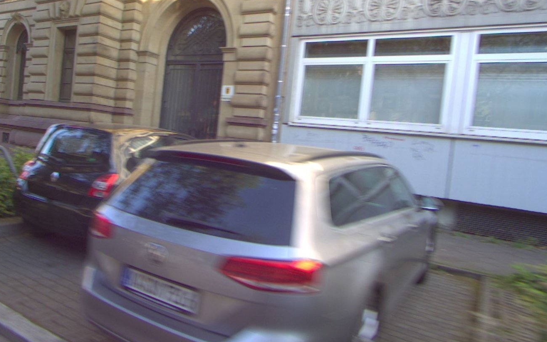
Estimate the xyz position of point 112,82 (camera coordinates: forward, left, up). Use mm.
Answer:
(11457, 4638, 2445)

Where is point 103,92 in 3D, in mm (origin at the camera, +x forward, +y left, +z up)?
(11122, 4778, 2125)

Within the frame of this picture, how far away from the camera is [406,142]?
27.4 feet

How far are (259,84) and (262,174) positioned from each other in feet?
24.6

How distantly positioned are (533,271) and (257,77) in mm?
6343

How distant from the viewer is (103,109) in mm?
11165

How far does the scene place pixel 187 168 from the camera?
248 cm

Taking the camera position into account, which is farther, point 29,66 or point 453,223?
point 29,66

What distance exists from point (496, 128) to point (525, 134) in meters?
0.43

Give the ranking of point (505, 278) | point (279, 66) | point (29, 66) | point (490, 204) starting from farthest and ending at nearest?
point (29, 66)
point (279, 66)
point (490, 204)
point (505, 278)

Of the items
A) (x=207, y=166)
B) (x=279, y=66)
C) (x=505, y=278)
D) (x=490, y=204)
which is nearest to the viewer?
(x=207, y=166)

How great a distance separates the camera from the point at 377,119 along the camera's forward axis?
8.80 metres

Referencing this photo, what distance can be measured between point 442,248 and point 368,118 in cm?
303

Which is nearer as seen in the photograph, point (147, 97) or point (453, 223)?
point (453, 223)

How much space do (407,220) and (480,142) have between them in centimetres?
485

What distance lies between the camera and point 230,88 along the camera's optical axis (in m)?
10.0

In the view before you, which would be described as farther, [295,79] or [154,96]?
[154,96]

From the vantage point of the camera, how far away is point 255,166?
2311mm

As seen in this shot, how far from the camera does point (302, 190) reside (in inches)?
89.1

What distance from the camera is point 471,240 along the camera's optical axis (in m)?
7.65

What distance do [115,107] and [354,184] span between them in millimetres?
10211

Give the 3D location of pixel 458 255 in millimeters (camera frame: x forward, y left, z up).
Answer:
(6449, -2686, -1191)

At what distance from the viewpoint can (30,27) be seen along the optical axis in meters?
12.9
